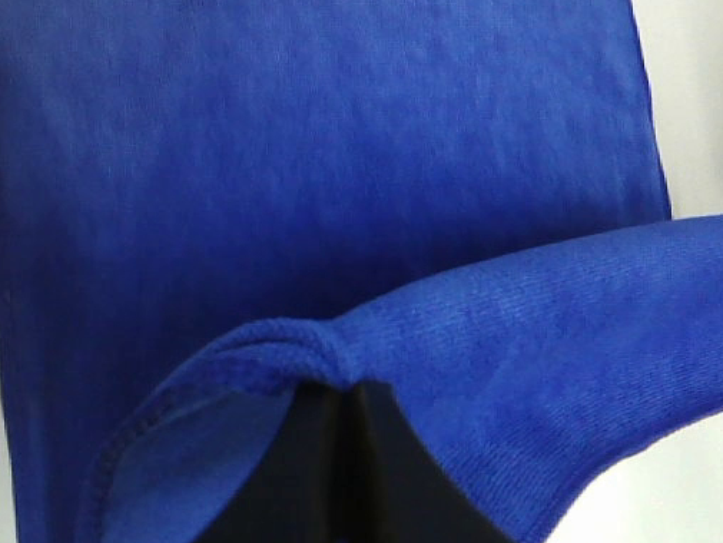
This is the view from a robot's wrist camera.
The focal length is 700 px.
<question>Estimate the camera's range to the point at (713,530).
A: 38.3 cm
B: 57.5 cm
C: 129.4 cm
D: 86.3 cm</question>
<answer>A: 38.3 cm</answer>
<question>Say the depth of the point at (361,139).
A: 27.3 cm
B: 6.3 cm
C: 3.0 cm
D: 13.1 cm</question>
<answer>A: 27.3 cm</answer>
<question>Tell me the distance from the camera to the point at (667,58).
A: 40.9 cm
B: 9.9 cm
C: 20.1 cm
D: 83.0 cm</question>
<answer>A: 40.9 cm</answer>
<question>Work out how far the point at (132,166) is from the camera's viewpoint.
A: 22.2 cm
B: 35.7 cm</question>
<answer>A: 22.2 cm</answer>
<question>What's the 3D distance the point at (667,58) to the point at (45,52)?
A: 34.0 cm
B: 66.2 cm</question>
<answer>A: 34.0 cm</answer>
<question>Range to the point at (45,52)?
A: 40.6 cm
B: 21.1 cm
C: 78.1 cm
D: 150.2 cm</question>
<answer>B: 21.1 cm</answer>
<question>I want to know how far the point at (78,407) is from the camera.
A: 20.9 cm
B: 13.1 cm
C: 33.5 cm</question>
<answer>A: 20.9 cm</answer>
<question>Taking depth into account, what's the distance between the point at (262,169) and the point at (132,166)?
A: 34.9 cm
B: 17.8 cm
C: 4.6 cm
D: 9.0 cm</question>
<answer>C: 4.6 cm</answer>
